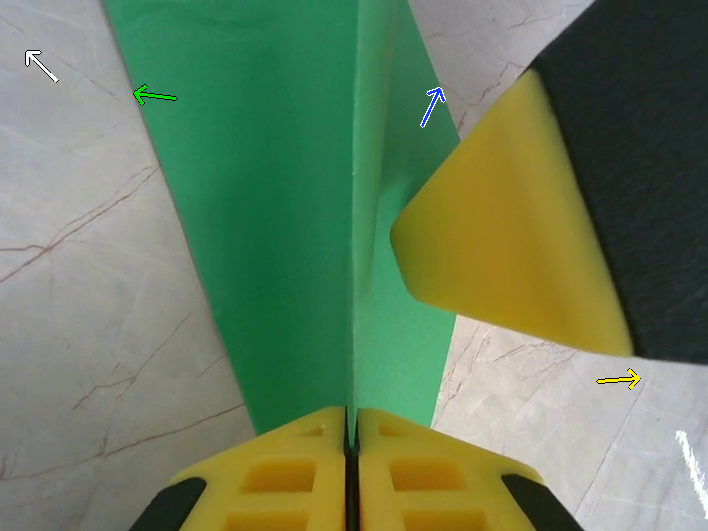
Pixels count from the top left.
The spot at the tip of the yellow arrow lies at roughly 0.198 meters from the camera.
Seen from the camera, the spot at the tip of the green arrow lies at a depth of 0.092 meters.
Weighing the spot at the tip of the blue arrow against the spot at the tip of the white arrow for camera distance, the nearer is the spot at the tip of the white arrow.
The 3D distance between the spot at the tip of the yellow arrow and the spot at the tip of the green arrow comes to 0.227 meters.
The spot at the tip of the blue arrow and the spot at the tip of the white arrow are 0.114 meters apart.
